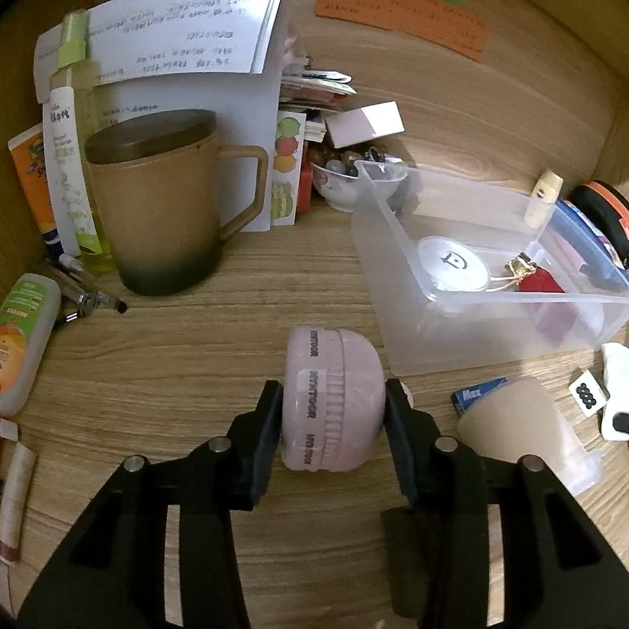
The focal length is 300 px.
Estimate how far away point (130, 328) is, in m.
0.166
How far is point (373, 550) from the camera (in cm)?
10.5
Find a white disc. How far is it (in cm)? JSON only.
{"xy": [453, 264], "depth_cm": 20.9}
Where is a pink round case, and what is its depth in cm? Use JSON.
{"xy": [335, 387], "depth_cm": 9.1}
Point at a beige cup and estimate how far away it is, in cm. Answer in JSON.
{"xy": [523, 426], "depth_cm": 10.5}
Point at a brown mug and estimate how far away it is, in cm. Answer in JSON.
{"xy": [160, 203], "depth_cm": 13.8}
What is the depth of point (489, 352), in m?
0.175
